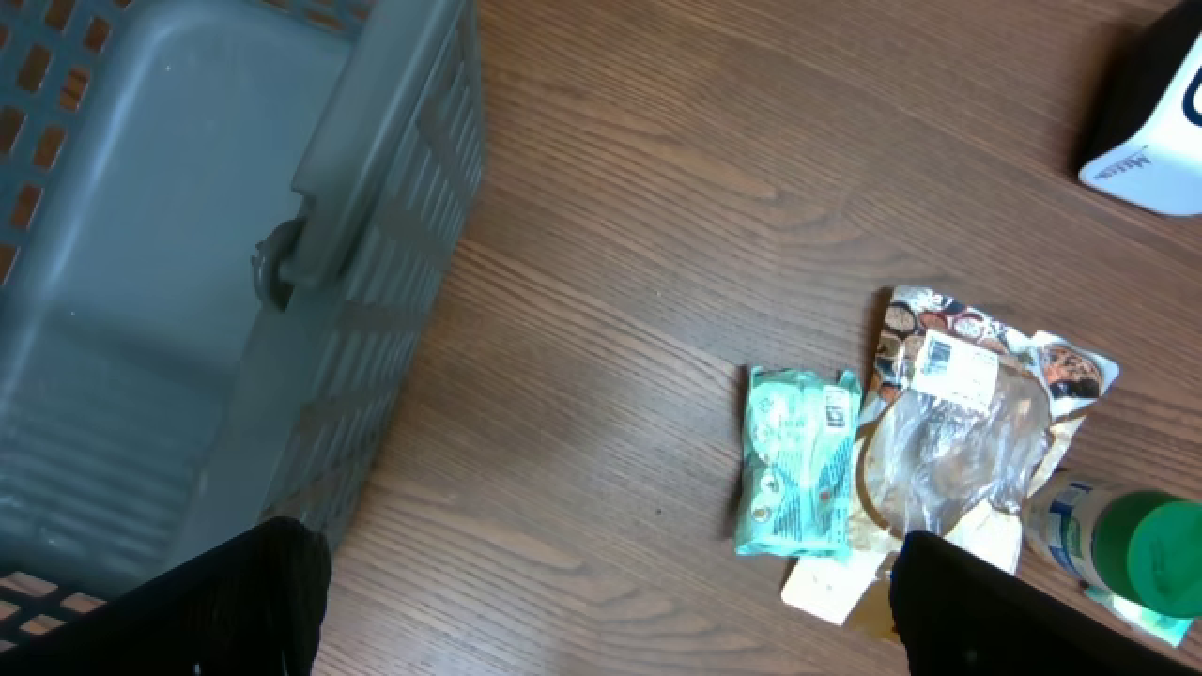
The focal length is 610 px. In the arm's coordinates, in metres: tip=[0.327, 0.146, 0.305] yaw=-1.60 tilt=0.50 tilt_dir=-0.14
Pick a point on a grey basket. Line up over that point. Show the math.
Grey basket: pixel (171, 282)
Where the gripper would land: (573, 409)
Error right in the image ≈ -0.249 m
Error up in the image ≈ 0.079 m
Image right, in the arm's axes = (cos(yaw), sin(yaw)) = (cos(-1.60), sin(-1.60)) = (-0.029, -1.000)
Image up, in the arm's axes = (-sin(yaw), cos(yaw)) = (1.000, -0.029)
Move = error right * image right + error up * image up = -0.249 * (-0.029, -1.000) + 0.079 * (1.000, -0.029) = (0.086, 0.247) m
Goal = tip + move = (0.327, 0.146) + (0.086, 0.247) = (0.413, 0.393) m
Length of the move = sqrt(0.086^2 + 0.247^2) = 0.262 m
Lined up before the move (within 0.02 m)? 0.262 >= 0.02, so no
